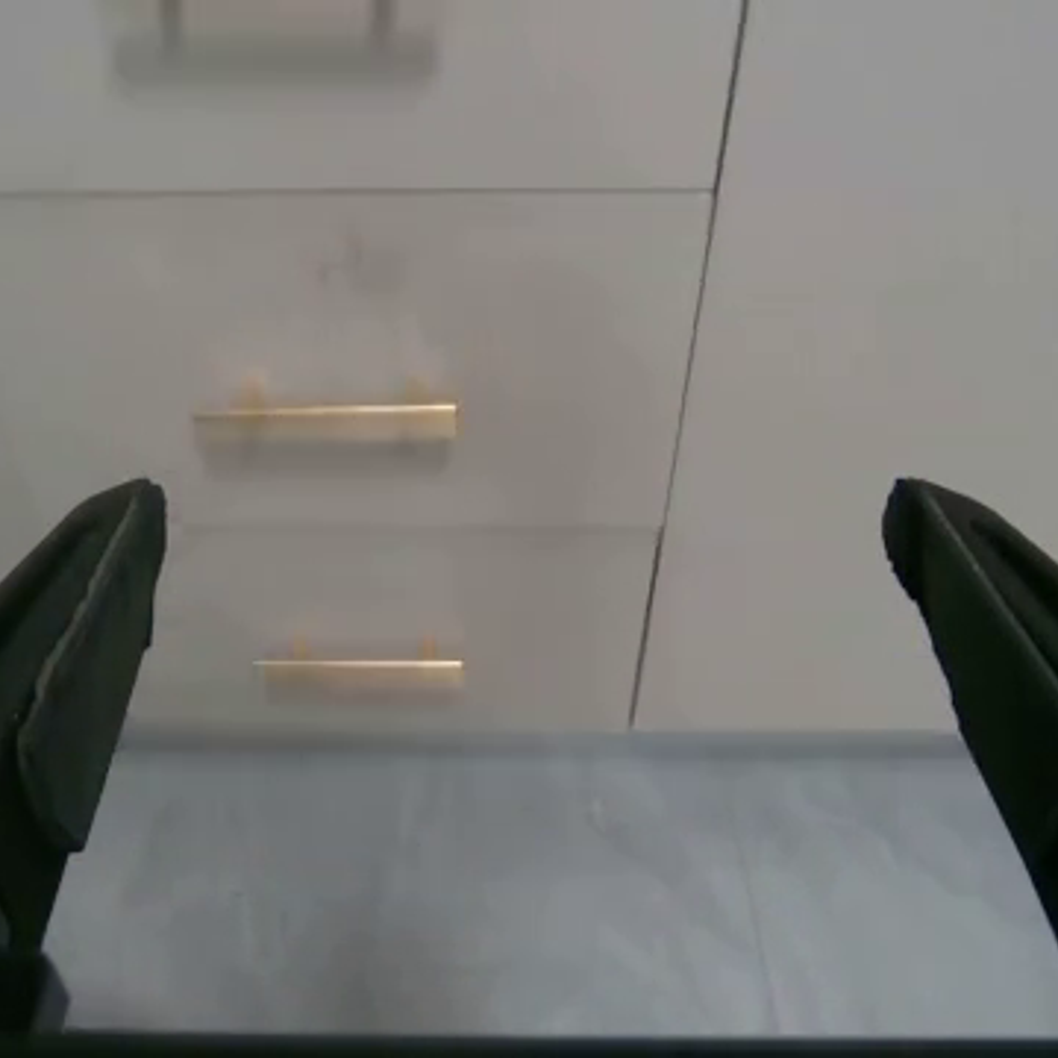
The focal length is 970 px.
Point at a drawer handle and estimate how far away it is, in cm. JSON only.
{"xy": [310, 674], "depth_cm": 70.4}
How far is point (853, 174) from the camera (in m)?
0.464
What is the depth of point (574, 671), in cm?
71.7
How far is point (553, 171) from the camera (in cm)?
46.2
